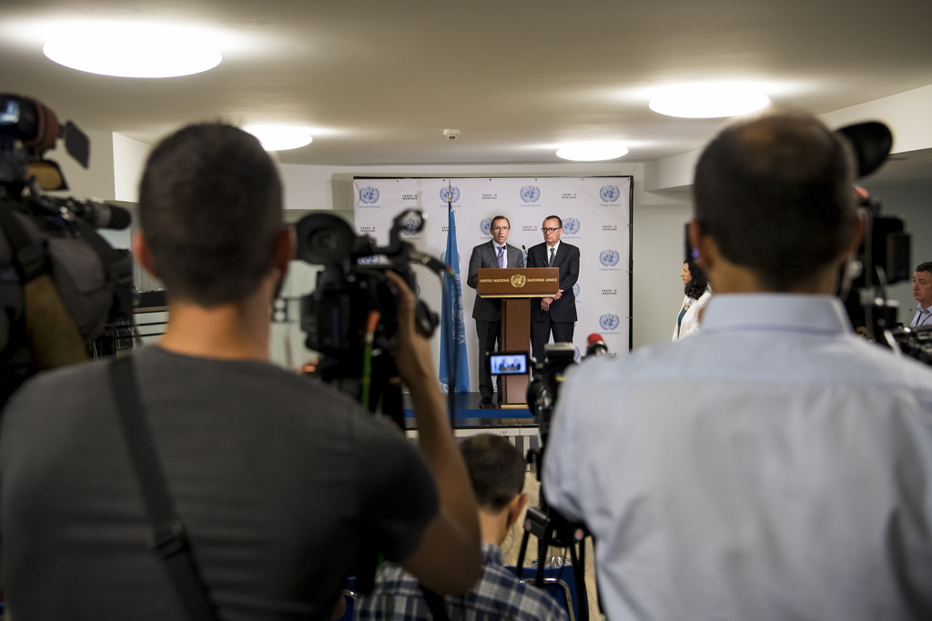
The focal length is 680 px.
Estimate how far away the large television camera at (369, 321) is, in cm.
107.3
